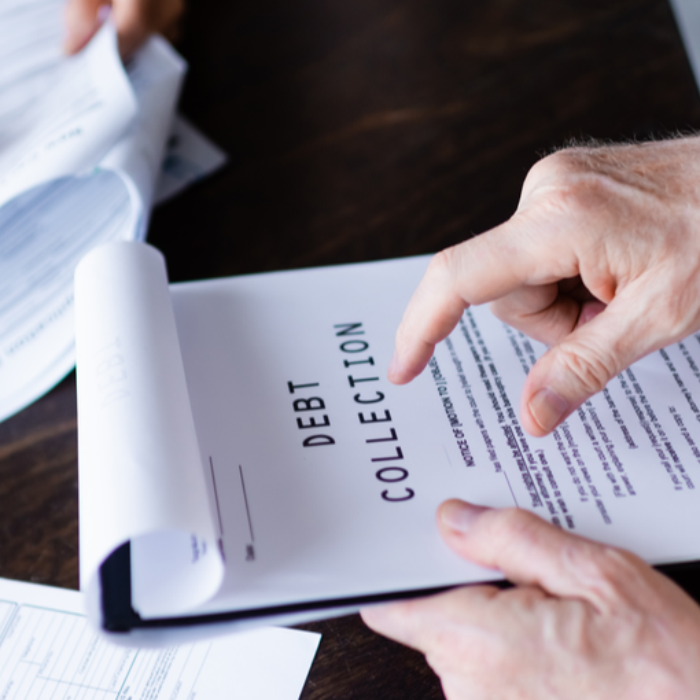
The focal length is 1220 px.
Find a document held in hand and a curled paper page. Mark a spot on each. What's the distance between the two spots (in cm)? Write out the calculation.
Document held in hand: pixel (371, 461), depth: about 40.6 cm
Curled paper page: pixel (137, 444), depth: about 38.0 cm
Gap in the image plane: about 7.4 cm
Depth gap = 40.6 - 38.0 = 2.6 cm
Straight-line distance = sqrt(gap in the image plane^2 + depth gap^2) = sqrt(7.4^2 + 2.6^2) = 7.8 cm
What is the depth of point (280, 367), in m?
0.440
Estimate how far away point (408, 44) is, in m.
0.618
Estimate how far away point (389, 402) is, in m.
0.427
